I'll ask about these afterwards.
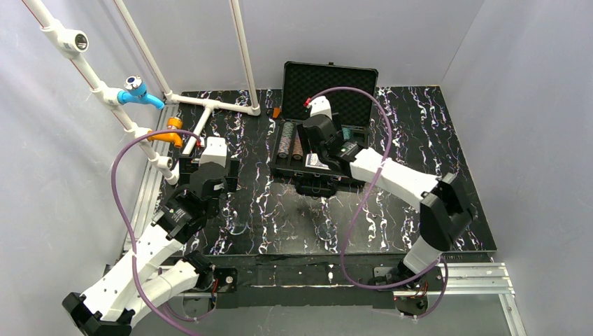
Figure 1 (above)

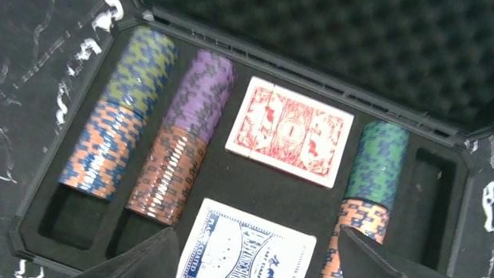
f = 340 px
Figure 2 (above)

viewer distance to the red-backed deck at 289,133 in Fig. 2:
10.8 inches.
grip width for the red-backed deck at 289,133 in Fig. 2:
3.5 inches.
